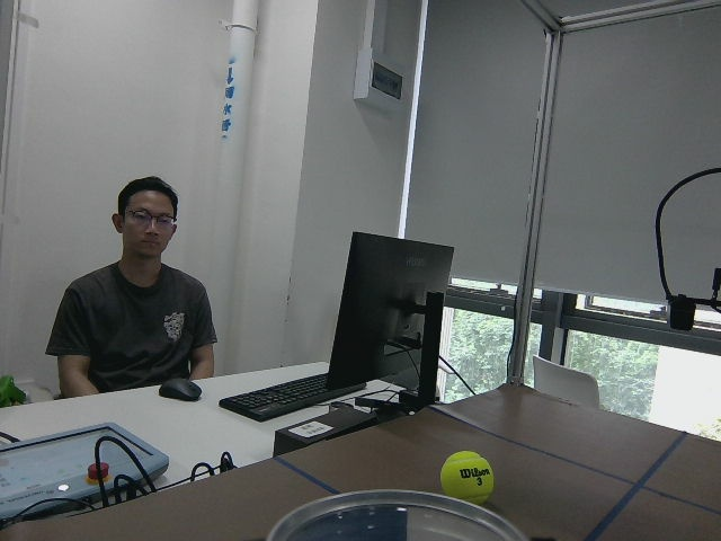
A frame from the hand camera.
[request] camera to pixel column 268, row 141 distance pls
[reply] 95.3in
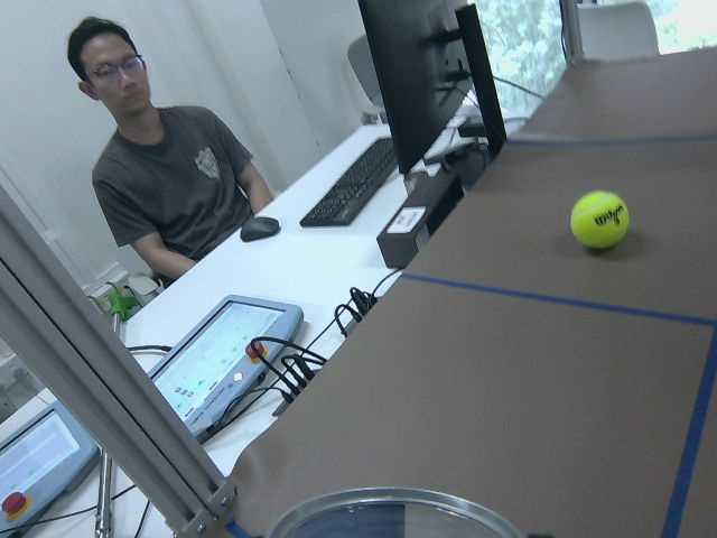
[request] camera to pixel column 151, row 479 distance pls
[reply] 18.6in
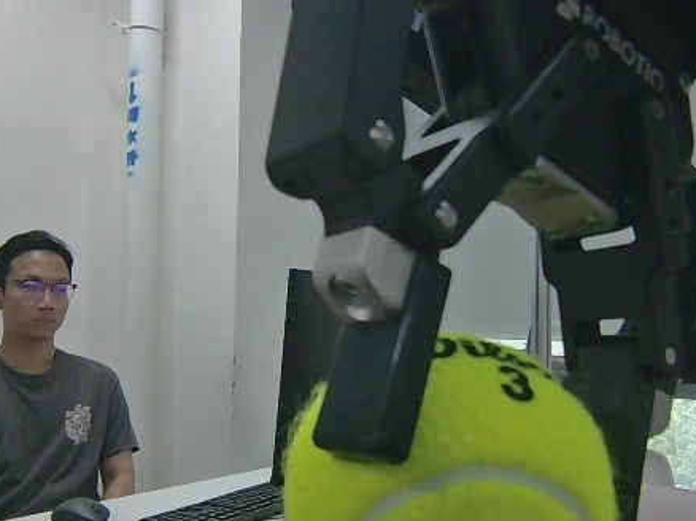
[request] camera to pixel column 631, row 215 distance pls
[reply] 7.1in
